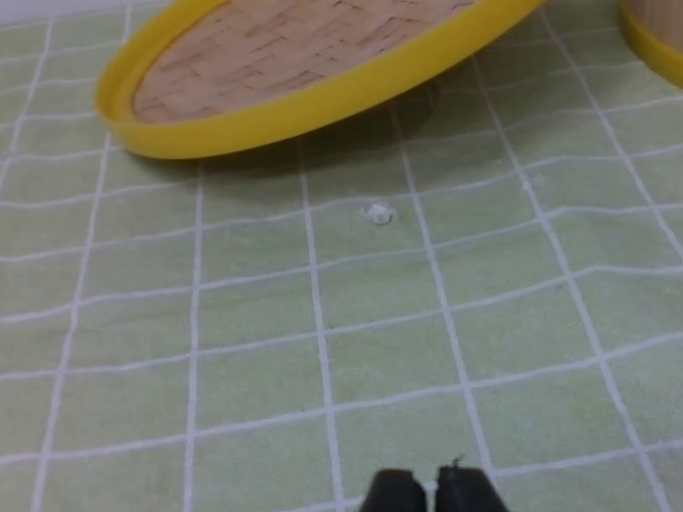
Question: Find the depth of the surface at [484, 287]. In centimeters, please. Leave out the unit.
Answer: 34.9

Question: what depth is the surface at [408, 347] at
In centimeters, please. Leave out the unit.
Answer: 33.1

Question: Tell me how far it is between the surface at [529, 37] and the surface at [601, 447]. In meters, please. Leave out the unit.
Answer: 0.282

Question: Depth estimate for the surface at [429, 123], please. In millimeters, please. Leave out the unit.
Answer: 450

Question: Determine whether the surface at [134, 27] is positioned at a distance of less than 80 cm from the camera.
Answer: Yes

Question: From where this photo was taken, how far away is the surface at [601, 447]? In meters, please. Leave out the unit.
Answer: 0.284

